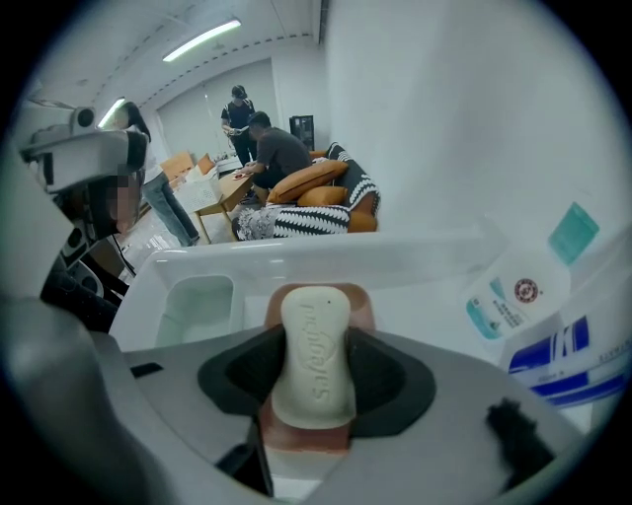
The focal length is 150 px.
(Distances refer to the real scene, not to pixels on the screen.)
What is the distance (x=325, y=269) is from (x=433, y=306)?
0.109m

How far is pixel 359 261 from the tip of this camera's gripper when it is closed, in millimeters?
73

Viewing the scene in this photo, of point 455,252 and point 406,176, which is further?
point 406,176

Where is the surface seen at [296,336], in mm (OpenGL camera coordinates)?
(-14, -53, -89)

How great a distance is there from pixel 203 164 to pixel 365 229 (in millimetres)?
3577

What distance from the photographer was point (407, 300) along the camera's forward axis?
0.409 ft

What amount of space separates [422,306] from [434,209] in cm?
25.3

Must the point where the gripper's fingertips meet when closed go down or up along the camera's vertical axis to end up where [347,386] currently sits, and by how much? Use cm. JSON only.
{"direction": "down", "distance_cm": 2.9}

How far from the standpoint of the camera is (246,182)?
1.287 m

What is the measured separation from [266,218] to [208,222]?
5.051 ft

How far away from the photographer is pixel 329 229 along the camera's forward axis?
59.0 centimetres

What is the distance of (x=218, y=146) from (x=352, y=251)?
405.6 centimetres

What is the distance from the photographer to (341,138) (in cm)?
124.0

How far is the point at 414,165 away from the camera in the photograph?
1.005 feet

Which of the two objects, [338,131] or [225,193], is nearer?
[225,193]

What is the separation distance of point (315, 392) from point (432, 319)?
11.3 centimetres

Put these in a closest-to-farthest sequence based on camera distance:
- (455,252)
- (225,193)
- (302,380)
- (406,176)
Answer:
(302,380) → (455,252) → (406,176) → (225,193)

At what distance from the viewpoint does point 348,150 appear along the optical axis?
1.028m

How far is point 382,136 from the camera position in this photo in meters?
0.447

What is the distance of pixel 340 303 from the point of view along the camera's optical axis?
0.098 metres

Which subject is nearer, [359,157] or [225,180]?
[359,157]

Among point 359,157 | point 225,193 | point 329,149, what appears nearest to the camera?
point 359,157

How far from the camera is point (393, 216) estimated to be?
18.10 inches

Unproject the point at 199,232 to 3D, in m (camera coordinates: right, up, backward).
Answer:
(-1.355, 0.258, -1.431)

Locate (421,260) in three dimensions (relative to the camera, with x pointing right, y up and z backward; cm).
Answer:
(10.8, -0.6, -13.7)

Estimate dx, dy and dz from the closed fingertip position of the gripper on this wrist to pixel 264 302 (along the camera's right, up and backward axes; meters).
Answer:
(-0.043, 0.009, -0.023)

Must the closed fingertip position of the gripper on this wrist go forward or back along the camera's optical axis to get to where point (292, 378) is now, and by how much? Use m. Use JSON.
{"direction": "back", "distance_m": 0.029}
